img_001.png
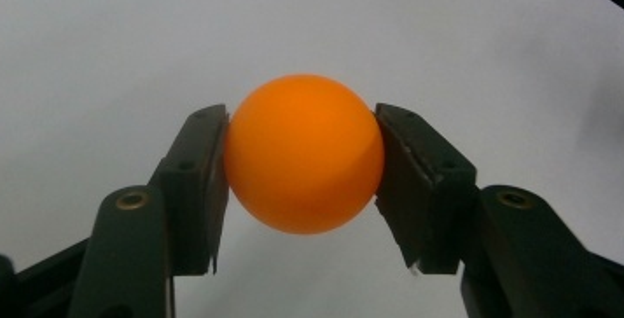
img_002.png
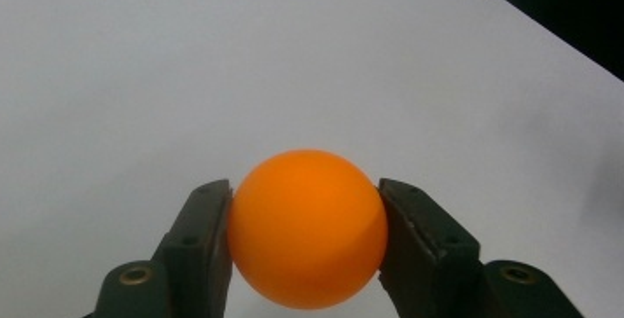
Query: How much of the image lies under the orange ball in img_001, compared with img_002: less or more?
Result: more
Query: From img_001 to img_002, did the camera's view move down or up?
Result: up
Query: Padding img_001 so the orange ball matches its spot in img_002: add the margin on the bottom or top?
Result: top
